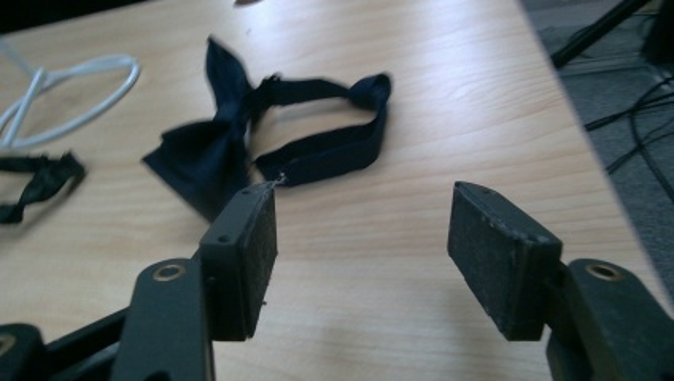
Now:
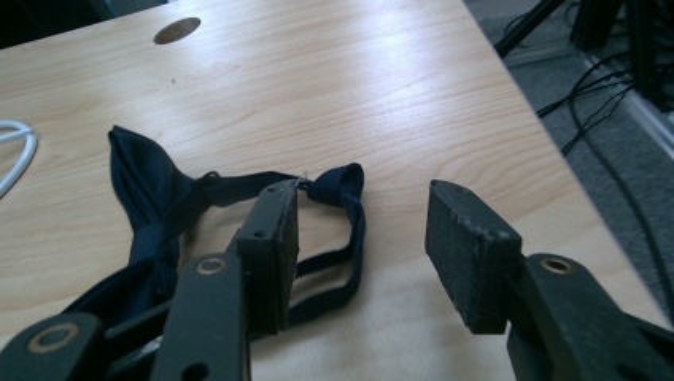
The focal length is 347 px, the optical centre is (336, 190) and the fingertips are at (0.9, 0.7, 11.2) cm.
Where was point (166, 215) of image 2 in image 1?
[240, 98]
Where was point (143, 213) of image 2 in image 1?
[225, 93]
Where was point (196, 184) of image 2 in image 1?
[264, 82]
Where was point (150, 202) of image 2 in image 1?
[229, 88]
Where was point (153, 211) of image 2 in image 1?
[231, 96]
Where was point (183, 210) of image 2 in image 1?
[252, 100]
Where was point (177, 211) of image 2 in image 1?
[247, 100]
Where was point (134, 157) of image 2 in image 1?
[220, 60]
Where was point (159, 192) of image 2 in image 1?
[237, 84]
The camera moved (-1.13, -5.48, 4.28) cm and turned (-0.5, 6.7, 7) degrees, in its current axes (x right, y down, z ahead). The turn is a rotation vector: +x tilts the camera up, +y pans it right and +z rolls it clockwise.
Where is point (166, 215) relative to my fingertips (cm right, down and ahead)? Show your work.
In image 1: (240, 98)
Lens distortion: small
With the camera's turn undone = (240, 98) rotated by (0.5, -6.7, -7) degrees = (183, 106)
Parallax in y = 106 - 215 = -109 px
Pixels from centre = 106 - 190 = -84 px
Depth = (focal length × move down - pixels from centre × move ahead) / parallax = (347 × (-5.48) - (-84) × 4.28) / (-109) = (-1901.56 - (-359.52)) / (-109) = -1542.04 / (-109) = 14.1 cm
Right of the camera = (x - centre x) × depth / focal length = (166 - 336) × 14.1 / 347 = -6.9 cm
Down from the camera = (y - centre y) × depth / focal length = (215 - 190) × 14.1 / 347 = 1.0 cm
From the fingertips = (right, down, depth) - fingertips = (-6.9, 1.0, 14.1) - (0.9, 0.7, 11.2) = (-7.8, 0.3, 2.9) cm
Between the fingers? no
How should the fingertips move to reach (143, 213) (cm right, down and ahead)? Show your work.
In image 1: (225, 93)
Lens distortion: small
With the camera's turn undone = (225, 93) rotated by (0.5, -6.7, -7) degrees = (166, 103)
Parallax in y = 103 - 213 = -110 px
Pixels from centre = 103 - 190 = -87 px
Depth = (focal length × move down - pixels from centre × move ahead) / parallax = (347 × (-5.48) - (-87) × 4.28) / (-110) = (-1901.56 - (-372.36)) / (-110) = -1529.2 / (-110) = 13.9 cm
Right of the camera = (x - centre x) × depth / focal length = (143 - 336) × 13.9 / 347 = -7.7 cm
Down from the camera = (y - centre y) × depth / focal length = (213 - 190) × 13.9 / 347 = 0.9 cm
From the fingertips = (right, down, depth) - fingertips = (-7.7, 0.9, 13.9) - (0.9, 0.7, 11.2) = (-8.6, 0.2, 2.7) cm
Between the fingers? no
